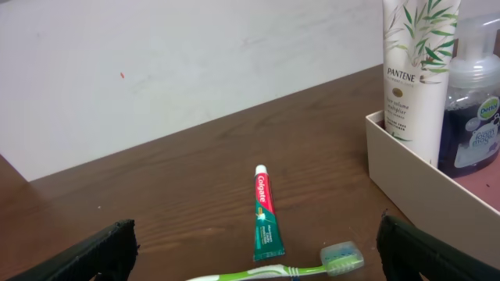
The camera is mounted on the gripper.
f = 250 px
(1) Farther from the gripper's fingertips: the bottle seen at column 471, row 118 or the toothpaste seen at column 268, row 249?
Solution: bottle
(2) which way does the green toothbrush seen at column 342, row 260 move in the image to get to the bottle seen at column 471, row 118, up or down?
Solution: up
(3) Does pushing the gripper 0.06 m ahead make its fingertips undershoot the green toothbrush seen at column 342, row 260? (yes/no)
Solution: yes
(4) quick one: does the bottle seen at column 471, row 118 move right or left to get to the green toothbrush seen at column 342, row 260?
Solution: left
